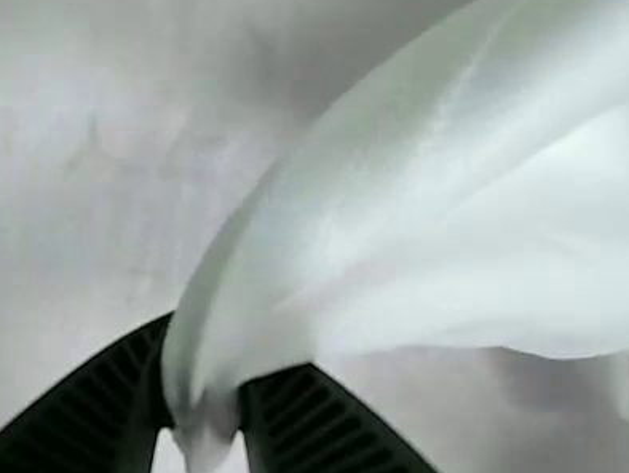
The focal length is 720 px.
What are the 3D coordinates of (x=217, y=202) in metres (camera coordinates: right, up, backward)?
(-0.028, 0.010, -0.207)

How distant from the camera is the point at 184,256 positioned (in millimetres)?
211

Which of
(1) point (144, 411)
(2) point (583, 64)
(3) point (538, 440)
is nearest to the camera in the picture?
(1) point (144, 411)

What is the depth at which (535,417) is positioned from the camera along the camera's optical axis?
0.773ft

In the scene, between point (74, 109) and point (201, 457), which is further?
point (74, 109)

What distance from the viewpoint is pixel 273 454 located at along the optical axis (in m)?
0.100

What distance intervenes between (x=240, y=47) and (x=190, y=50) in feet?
0.045

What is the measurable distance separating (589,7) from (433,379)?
0.377 ft

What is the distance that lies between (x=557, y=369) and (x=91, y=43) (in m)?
0.169

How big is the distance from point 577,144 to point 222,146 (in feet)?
0.300

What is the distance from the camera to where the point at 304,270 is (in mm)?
139

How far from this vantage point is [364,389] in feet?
0.749

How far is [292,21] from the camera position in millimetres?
195

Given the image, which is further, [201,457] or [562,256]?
[562,256]

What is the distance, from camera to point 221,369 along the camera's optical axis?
12.4 cm

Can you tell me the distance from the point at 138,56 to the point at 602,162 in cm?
12.2

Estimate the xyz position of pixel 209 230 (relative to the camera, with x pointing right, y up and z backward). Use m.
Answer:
(-0.031, 0.002, -0.209)

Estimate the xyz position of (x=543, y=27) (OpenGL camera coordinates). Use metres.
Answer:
(0.052, 0.048, -0.172)

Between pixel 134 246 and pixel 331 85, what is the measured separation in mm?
73

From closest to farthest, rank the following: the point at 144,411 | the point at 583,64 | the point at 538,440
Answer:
1. the point at 144,411
2. the point at 583,64
3. the point at 538,440

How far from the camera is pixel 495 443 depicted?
0.237m

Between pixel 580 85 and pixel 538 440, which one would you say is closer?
pixel 580 85

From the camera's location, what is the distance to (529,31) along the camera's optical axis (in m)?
0.172
